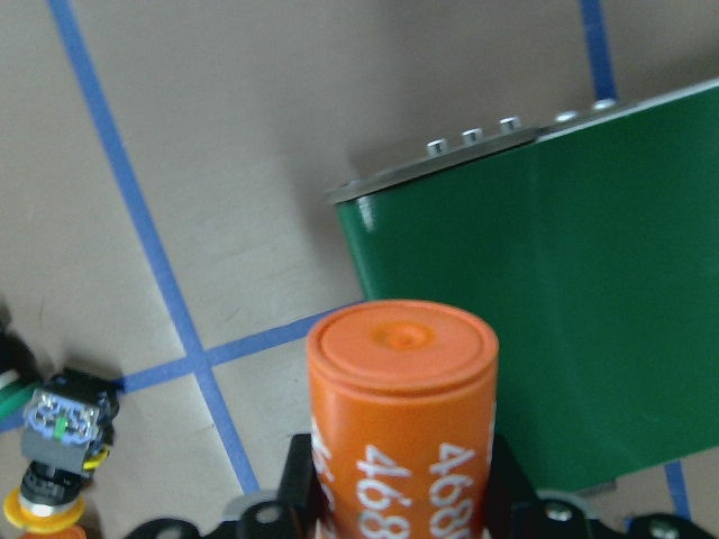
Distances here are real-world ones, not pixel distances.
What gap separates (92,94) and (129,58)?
2.6 cm

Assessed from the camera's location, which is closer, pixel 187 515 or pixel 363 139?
pixel 363 139

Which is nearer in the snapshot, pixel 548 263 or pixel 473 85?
pixel 548 263

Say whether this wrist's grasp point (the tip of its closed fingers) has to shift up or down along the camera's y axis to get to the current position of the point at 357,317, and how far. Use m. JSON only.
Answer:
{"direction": "up", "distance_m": 0.045}

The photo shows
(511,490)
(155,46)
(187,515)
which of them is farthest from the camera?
(187,515)

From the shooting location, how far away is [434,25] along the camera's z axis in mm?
250

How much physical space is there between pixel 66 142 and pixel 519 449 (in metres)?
0.258

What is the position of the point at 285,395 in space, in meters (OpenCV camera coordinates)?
(-0.044, 0.071, 0.290)

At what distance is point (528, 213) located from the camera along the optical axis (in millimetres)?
198

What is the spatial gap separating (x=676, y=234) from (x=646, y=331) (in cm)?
4.1

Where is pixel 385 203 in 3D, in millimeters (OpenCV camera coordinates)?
(8, -25, 196)

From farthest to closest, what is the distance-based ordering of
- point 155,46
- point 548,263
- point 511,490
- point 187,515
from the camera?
point 187,515
point 155,46
point 548,263
point 511,490

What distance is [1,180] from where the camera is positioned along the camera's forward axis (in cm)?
26.1

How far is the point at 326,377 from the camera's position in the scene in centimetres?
11.8

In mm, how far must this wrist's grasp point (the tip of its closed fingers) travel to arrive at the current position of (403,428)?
54

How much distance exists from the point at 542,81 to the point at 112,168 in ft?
0.717

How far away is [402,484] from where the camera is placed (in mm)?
117

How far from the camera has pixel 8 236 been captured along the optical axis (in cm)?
26.7

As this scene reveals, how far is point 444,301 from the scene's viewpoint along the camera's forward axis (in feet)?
0.675

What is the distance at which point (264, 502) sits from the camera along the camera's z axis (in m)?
0.113

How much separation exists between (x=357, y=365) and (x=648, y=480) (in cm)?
27.7

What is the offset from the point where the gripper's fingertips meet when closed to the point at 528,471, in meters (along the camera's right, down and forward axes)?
(0.059, 0.028, 0.062)

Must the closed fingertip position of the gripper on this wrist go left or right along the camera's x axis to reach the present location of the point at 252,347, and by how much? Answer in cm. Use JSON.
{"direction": "left", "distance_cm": 7.3}

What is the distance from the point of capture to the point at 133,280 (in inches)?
10.79

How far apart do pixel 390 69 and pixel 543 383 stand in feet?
0.532

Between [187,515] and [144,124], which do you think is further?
[187,515]

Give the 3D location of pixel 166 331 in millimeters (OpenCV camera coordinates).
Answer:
(-107, 34, 281)
